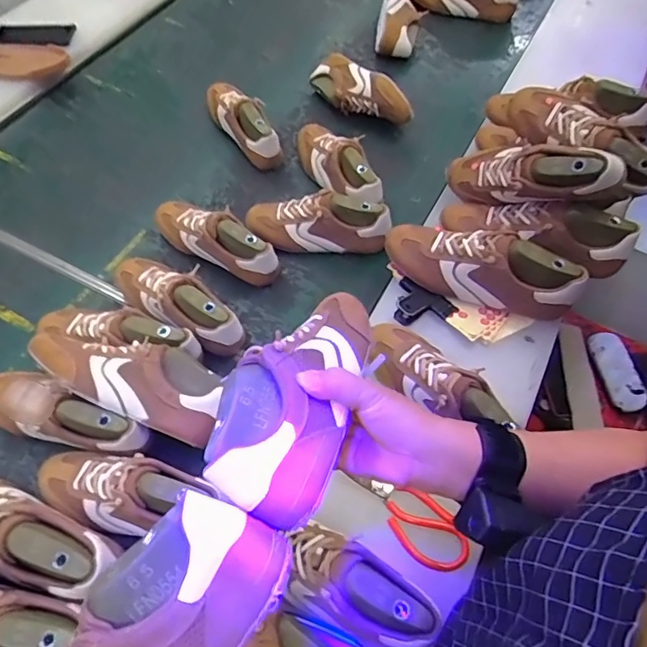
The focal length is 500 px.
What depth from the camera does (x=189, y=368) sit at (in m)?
0.646

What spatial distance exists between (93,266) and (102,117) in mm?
409

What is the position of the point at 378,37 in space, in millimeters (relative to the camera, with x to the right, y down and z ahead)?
(128, -667, 1162)

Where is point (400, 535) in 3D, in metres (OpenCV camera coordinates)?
(0.087, 0.241, 0.565)

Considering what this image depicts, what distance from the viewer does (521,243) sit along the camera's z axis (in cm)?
66.1

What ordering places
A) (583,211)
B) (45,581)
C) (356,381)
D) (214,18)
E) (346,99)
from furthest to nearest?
(214,18), (346,99), (583,211), (45,581), (356,381)

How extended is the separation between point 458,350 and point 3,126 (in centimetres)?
102.9

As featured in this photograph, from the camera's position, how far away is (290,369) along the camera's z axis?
380mm

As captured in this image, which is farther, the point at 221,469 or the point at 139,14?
the point at 139,14

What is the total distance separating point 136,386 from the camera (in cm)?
62.1

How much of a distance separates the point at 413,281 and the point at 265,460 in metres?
0.467

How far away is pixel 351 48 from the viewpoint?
115.8 centimetres

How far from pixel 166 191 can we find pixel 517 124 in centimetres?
63.2

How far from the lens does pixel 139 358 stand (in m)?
0.630

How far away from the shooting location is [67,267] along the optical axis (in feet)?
2.752

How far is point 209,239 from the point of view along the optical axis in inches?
31.20

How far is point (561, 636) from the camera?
25.2cm

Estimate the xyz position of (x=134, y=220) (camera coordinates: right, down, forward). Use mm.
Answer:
(-347, -189, 918)

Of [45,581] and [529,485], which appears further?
[45,581]

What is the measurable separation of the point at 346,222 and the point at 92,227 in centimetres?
47.5

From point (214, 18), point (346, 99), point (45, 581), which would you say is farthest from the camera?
point (214, 18)

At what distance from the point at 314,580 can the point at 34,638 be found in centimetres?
28.3

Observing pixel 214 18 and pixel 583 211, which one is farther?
pixel 214 18
